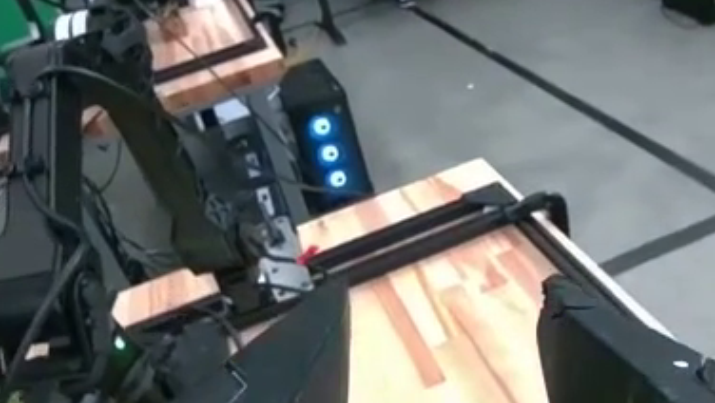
depth reading for pixel 423,42: 13.5 feet
pixel 345,12 depth from viewpoint: 16.9 feet
measured depth of pixel 451,84: 11.3 feet
pixel 362,105 depth: 11.5 feet
